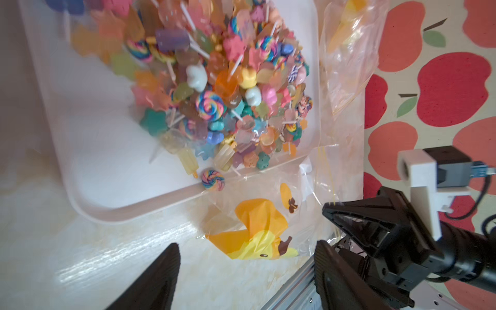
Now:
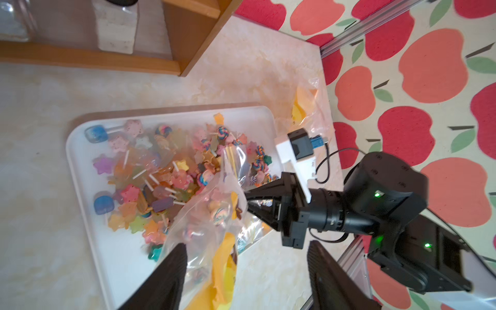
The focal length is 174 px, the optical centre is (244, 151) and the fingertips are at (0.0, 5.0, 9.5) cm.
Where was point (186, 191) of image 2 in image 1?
[209, 36]
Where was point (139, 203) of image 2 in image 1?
[129, 28]
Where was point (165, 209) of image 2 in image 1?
[174, 51]
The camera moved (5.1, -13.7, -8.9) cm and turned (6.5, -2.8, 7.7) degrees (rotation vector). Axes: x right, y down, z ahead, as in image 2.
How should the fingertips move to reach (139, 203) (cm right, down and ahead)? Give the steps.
Same point in image 1: (129, 28)
Lens distortion: small
With the camera's turn undone = (129, 28) rotated by (-6.5, 2.8, -7.7) degrees = (135, 73)
Parallax in y = 73 - 203 = -130 px
Pixels from centre = 73 - 151 = -78 px
Depth = (focal length * move down - pixels from centre * move ahead) / parallax = (174 * (-13.7) - (-78) * (-8.9)) / (-130) = (-2383.8 - 694.2) / (-130) = -3078 / (-130) = 23.7 cm
Right of the camera ~ -14.4 cm
Down from the camera ~ 6.6 cm
Offset = (right, down, depth) - fingertips = (-14.4, 6.6, 23.7) - (0.0, 5.0, 9.5) = (-14.4, 1.6, 14.2) cm
Between the fingers? no
